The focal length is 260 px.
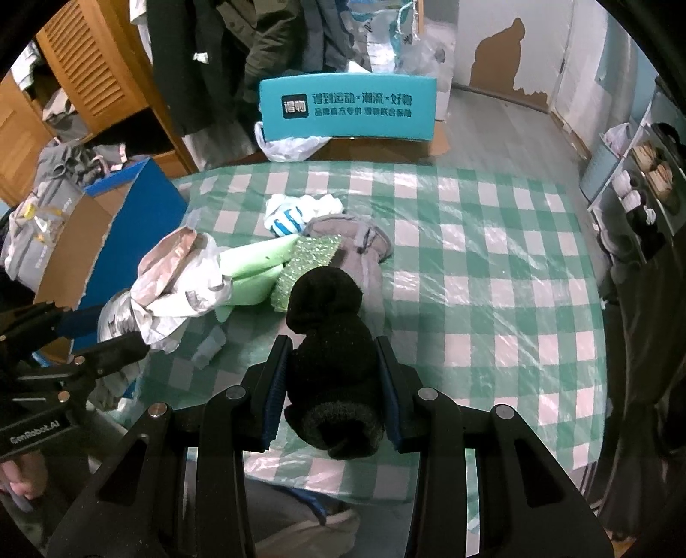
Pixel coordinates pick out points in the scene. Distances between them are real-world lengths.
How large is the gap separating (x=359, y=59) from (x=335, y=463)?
0.623 metres

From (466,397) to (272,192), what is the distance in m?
0.350

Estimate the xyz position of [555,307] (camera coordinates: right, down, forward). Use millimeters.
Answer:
(271, 36, 234)

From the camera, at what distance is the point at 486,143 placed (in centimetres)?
89.1

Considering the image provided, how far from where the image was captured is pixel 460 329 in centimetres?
25.6

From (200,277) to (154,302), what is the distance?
3.2 cm

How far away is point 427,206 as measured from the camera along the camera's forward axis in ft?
1.039

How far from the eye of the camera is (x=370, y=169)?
33.8cm

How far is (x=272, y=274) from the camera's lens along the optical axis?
10.72 inches

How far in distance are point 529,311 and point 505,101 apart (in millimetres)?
1584

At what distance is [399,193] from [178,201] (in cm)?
32.5

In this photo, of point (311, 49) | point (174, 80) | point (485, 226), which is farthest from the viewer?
point (174, 80)

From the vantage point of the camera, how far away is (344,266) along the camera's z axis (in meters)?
0.252

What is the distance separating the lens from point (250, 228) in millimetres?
335

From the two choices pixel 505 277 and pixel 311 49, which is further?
pixel 311 49

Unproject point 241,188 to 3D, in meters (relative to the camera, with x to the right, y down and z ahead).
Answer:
(-0.133, -0.130, 0.358)

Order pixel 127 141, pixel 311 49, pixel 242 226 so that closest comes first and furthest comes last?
pixel 242 226 → pixel 311 49 → pixel 127 141

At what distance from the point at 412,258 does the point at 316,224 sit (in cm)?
11.8

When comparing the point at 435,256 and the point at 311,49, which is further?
the point at 311,49

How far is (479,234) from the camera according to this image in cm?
29.4

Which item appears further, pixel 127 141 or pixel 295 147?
pixel 127 141

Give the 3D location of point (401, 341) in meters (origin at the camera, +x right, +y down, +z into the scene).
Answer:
(0.071, 0.066, 0.260)

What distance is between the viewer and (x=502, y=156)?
0.850 metres
